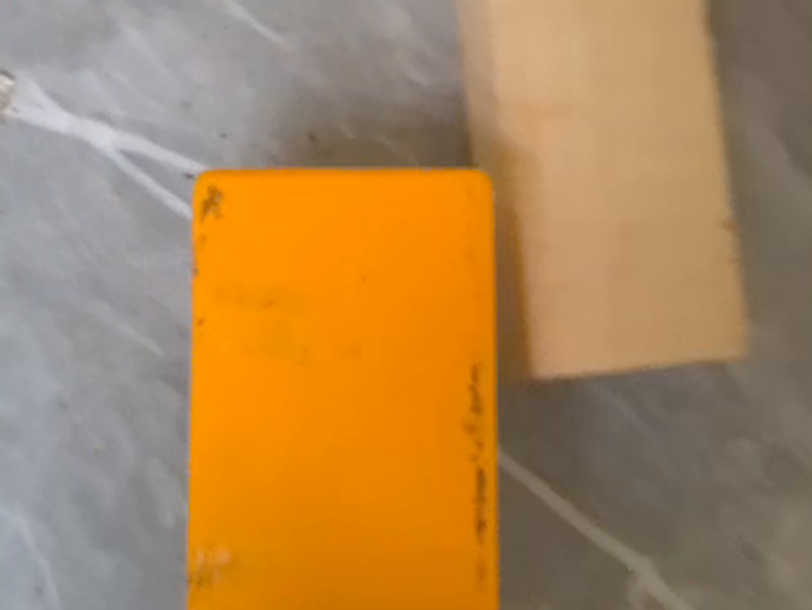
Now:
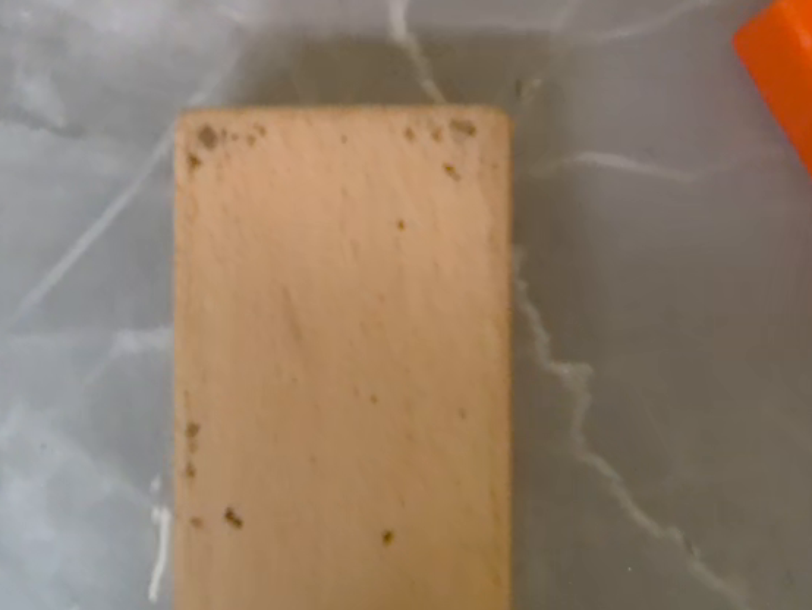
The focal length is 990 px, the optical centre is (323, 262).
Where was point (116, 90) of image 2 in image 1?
out of view
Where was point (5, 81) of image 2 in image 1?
out of view
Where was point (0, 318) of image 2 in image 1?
out of view
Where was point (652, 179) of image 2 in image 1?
out of view
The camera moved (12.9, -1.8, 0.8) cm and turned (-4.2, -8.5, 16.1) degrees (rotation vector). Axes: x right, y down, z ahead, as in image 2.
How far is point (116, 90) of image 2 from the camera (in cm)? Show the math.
Same point in image 1: out of view, so can't triangulate
Depth ≈ 10.4 cm
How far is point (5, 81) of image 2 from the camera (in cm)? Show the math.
Same point in image 1: out of view, so can't triangulate
Depth ≈ 10.4 cm
